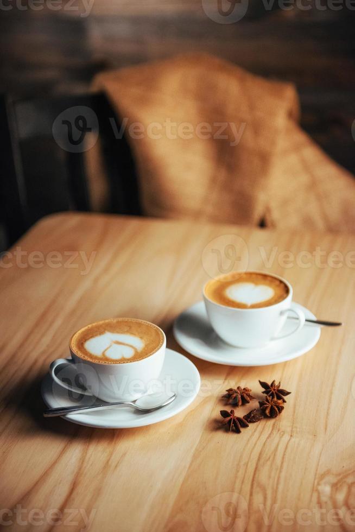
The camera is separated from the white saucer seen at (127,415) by 80.1 cm.
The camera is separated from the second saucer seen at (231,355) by 89.2 cm.
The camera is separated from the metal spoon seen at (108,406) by 80.3 cm.
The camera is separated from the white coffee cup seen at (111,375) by 79.9 cm.
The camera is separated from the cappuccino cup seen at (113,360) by 80.8 cm.
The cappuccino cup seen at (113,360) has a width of 7.8 cm.
